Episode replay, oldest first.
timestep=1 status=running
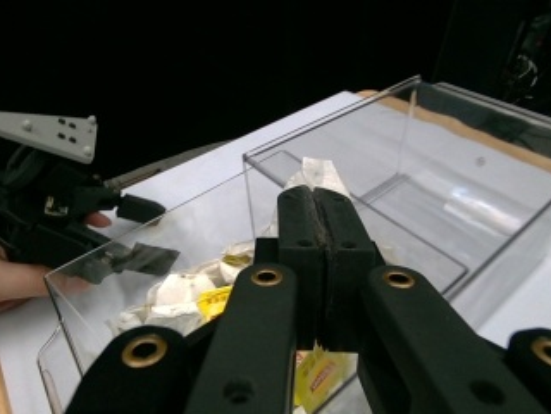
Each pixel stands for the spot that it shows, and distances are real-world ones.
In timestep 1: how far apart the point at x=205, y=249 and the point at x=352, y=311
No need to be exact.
~198 mm
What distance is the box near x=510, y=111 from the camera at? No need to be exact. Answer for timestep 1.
~276 mm
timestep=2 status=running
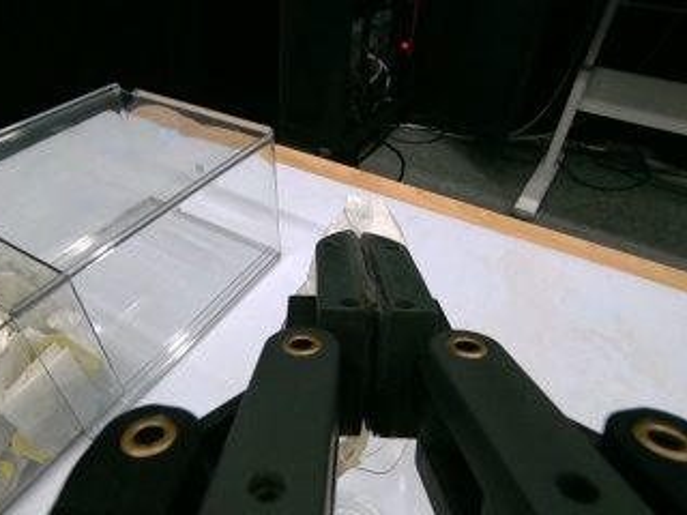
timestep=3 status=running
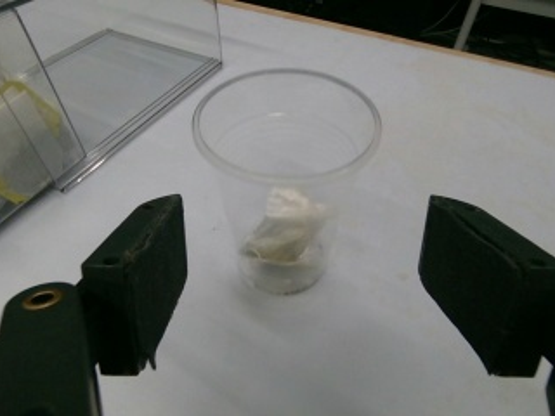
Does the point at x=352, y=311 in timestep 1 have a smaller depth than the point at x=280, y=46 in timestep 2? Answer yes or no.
Yes
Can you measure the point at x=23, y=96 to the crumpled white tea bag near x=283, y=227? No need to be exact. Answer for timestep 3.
~162 mm
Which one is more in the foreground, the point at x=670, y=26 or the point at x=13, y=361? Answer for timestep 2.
The point at x=13, y=361
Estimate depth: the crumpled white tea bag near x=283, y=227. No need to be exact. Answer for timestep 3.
~148 mm
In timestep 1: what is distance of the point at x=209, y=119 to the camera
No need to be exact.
~1053 mm
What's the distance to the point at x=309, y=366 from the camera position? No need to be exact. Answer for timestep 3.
~175 mm
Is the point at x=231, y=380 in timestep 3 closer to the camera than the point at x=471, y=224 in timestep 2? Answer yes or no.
Yes
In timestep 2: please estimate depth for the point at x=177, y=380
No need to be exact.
~287 mm
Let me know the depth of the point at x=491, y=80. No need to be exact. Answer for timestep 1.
~1334 mm
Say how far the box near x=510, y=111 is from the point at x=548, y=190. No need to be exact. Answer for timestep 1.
~68 mm
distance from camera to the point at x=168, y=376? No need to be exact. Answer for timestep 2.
~289 mm
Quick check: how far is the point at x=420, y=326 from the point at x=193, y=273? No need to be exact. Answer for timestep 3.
~121 mm
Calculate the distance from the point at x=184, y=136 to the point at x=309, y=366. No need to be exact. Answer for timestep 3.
~188 mm
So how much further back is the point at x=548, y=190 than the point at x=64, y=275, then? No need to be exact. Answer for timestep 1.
~82 mm
